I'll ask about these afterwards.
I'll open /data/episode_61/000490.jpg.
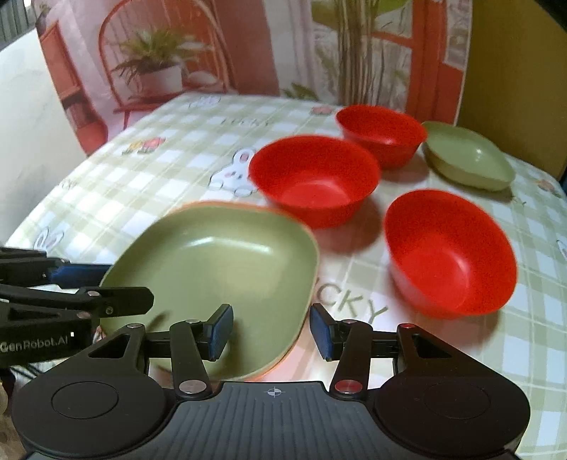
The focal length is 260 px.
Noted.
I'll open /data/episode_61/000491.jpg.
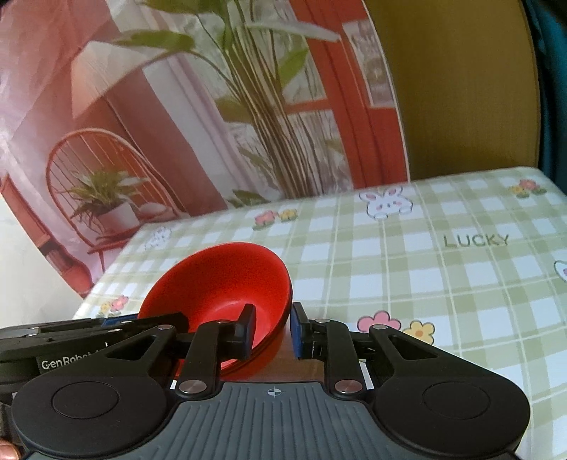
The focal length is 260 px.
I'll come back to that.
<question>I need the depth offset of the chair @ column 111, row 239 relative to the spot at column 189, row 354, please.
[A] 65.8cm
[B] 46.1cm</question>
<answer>A</answer>
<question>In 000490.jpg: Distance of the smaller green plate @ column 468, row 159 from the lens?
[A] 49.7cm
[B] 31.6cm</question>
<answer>B</answer>
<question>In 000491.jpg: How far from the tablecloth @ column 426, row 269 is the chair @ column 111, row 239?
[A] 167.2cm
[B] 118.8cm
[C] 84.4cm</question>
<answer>C</answer>
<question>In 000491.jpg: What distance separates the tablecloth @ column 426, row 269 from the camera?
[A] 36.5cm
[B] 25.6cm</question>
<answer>B</answer>
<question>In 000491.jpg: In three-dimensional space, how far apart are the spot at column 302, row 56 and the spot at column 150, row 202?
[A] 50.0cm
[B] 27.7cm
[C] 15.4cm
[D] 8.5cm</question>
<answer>A</answer>
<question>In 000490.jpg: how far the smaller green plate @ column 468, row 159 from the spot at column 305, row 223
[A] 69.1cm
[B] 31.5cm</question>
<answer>B</answer>
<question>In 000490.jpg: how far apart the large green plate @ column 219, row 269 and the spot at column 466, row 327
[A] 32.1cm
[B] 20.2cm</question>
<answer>B</answer>
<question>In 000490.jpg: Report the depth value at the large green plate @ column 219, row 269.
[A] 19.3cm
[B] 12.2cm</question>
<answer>A</answer>
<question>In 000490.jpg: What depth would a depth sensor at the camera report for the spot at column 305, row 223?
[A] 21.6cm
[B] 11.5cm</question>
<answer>A</answer>
